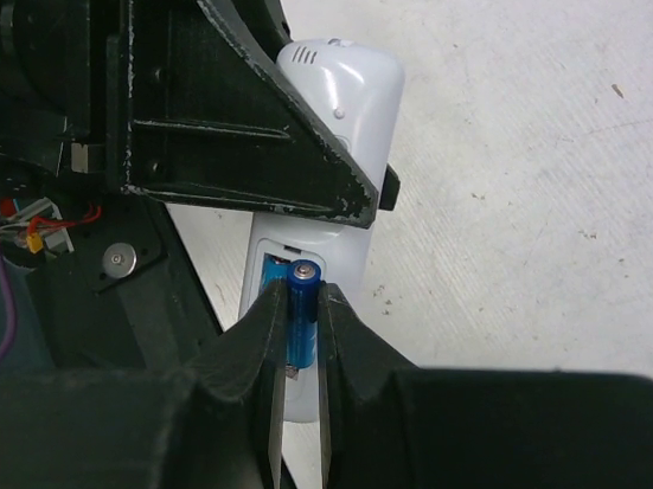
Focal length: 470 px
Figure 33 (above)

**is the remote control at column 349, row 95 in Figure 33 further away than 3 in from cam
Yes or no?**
Yes

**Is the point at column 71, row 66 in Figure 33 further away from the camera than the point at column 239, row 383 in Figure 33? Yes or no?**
Yes

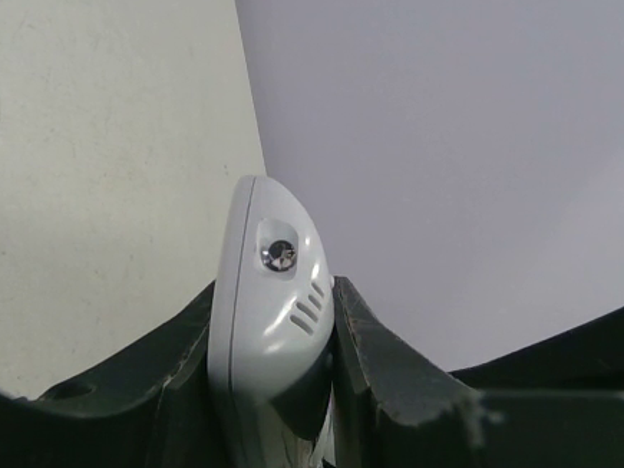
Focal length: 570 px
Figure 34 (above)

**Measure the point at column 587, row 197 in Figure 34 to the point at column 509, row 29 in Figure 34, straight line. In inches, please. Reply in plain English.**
The Euclidean distance from the point at column 587, row 197 in Figure 34 to the point at column 509, row 29 in Figure 34 measures 10.7 in.

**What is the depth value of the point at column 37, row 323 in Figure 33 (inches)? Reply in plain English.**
From where the picture was taken, the point at column 37, row 323 in Figure 33 is about 14.8 in away.

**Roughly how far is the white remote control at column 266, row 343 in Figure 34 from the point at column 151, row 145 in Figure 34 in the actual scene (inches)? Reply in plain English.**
Measured in 3D, the distance from the white remote control at column 266, row 343 in Figure 34 to the point at column 151, row 145 in Figure 34 is 17.3 in.

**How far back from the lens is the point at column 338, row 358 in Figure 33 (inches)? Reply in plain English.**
From the lens, the point at column 338, row 358 in Figure 33 is about 3.4 in away.

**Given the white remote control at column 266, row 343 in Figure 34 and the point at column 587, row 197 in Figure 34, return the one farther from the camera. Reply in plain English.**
Checking the white remote control at column 266, row 343 in Figure 34 against the point at column 587, row 197 in Figure 34, the farther from the camera turns out to be the point at column 587, row 197 in Figure 34.

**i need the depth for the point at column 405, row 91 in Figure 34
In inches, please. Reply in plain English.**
Measured from the camera, the point at column 405, row 91 in Figure 34 is 33.8 in away.

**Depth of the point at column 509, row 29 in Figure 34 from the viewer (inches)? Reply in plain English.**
The point at column 509, row 29 in Figure 34 has a depth from the camera of 32.7 in.

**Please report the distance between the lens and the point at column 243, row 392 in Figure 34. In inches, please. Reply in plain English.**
Along the camera's viewing axis, the point at column 243, row 392 in Figure 34 is 3.4 in out.

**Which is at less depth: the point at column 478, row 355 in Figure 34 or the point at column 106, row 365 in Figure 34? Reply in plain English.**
Depth-wise, of the point at column 478, row 355 in Figure 34 and the point at column 106, row 365 in Figure 34, the nearer is the point at column 106, row 365 in Figure 34.

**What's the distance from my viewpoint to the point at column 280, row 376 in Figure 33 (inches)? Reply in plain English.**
The camera sees the point at column 280, row 376 in Figure 33 at a depth of 4.4 in.

